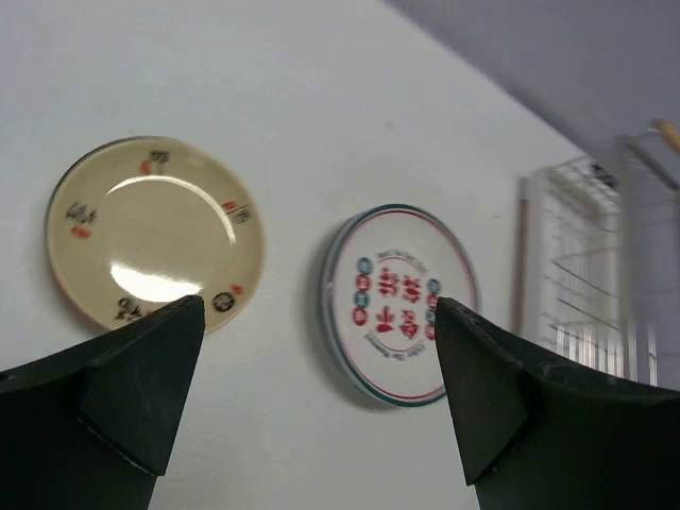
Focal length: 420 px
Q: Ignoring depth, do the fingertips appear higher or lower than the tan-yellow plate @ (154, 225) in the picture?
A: In the picture, the fingertips appear lower than the tan-yellow plate @ (154, 225).
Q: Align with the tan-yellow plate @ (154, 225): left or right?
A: I'd say left.
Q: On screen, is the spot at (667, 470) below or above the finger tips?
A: In the image, the spot at (667, 470) is below the finger tips.
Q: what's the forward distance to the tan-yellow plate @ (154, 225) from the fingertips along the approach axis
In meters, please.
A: Approximately 0.138 metres.
